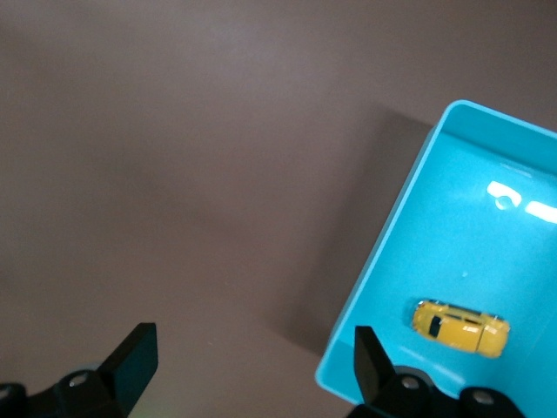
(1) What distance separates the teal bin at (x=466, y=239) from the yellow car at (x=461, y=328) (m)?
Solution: 0.104
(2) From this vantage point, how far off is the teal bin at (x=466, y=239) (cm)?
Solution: 40.7
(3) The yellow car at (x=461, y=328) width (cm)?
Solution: 4.7
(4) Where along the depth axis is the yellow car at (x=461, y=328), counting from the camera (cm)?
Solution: 38.6
